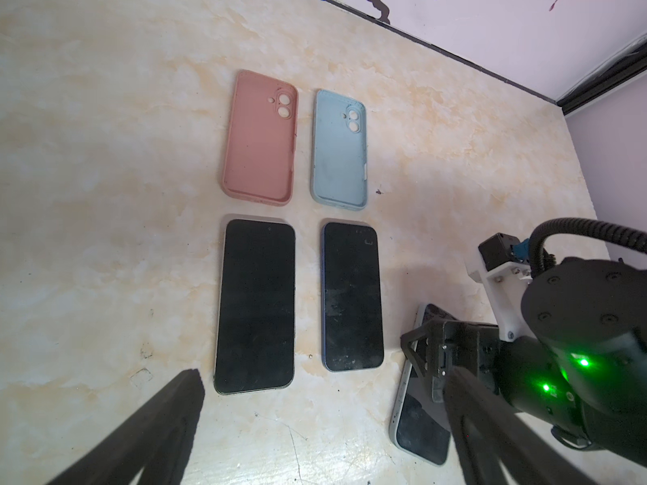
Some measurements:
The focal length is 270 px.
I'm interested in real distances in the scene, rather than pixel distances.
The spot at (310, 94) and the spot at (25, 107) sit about 0.279 m from each other.
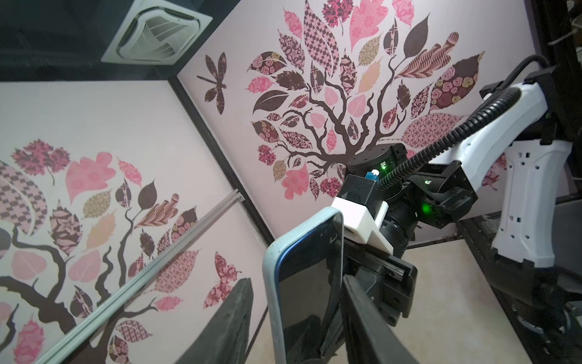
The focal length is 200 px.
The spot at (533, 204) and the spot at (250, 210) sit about 0.874 m from each other.
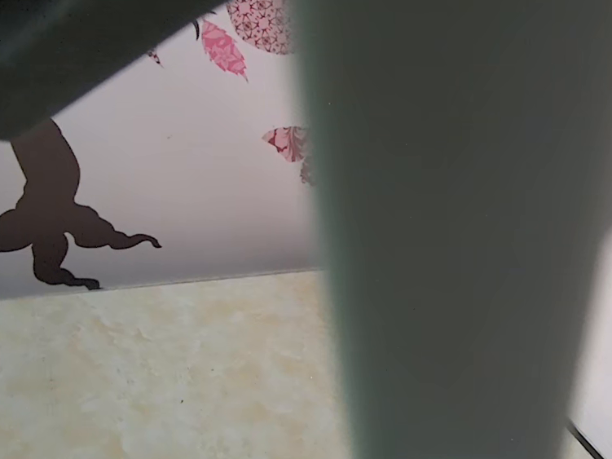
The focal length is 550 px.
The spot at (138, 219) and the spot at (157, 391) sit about 0.251 m from each other.
